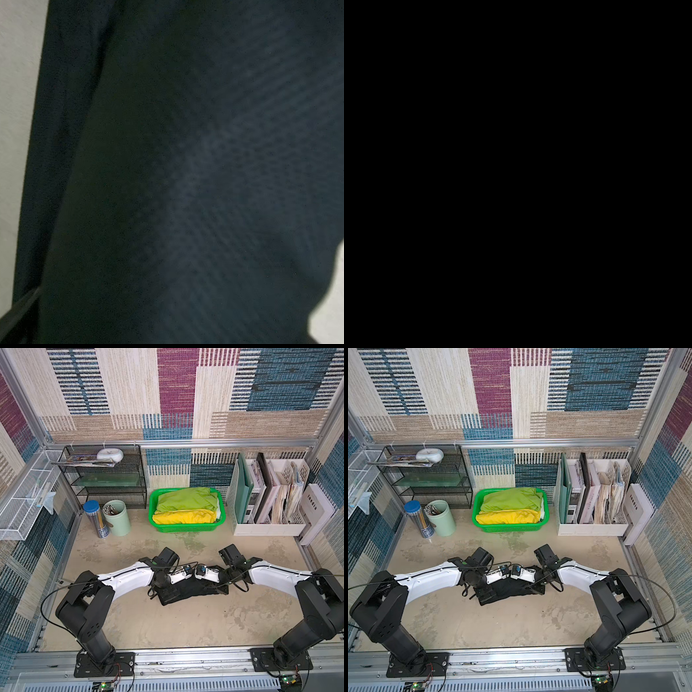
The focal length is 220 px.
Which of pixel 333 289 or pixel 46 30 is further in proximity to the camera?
pixel 333 289

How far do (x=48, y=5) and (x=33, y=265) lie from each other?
118 millimetres

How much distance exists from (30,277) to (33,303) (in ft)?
0.115

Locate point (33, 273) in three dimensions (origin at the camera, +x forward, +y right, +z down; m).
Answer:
(0.106, -0.071, 0.049)

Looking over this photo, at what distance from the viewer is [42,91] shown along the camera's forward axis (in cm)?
10.2

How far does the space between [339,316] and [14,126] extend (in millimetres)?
192

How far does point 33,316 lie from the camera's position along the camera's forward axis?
0.077 meters

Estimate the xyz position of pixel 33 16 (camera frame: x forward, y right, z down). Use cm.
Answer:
(10.1, -6.6, -6.9)

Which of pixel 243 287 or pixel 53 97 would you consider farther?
pixel 53 97

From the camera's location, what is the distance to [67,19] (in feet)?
0.324

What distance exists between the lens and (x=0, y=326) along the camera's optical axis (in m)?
0.066

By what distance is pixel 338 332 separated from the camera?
4.88 inches

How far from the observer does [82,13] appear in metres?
0.097

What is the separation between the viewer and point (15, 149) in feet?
0.347

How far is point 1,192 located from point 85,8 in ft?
0.307

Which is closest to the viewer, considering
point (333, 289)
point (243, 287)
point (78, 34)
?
point (243, 287)

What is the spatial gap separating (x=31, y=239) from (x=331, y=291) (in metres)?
0.157

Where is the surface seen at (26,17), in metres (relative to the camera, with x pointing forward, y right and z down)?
(0.101, -0.070, -0.069)

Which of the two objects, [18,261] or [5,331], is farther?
[18,261]

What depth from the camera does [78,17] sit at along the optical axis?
9.8 centimetres

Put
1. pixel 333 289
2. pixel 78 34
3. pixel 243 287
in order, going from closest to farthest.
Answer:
pixel 243 287 < pixel 78 34 < pixel 333 289

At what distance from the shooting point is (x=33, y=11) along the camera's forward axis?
101mm
